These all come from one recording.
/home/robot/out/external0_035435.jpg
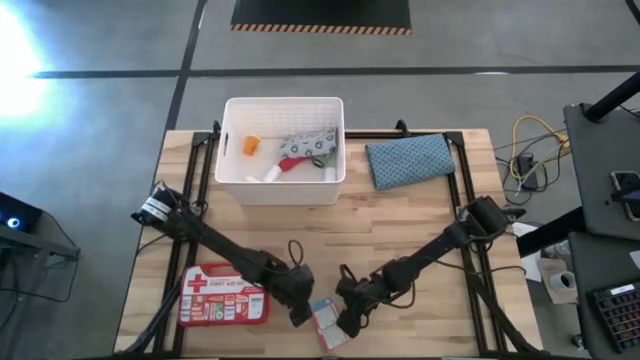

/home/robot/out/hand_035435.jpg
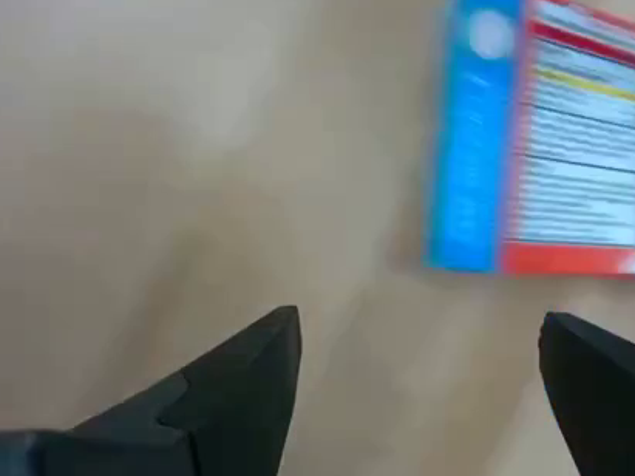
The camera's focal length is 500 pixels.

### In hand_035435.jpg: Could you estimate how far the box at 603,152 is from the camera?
Approximately 0.161 m.

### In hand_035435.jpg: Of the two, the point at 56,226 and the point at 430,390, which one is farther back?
The point at 430,390 is the more distant one.

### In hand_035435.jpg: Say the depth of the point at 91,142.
About 0.144 m.

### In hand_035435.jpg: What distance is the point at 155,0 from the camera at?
That's 0.146 m.

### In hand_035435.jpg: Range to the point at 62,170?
Close to 0.142 m.

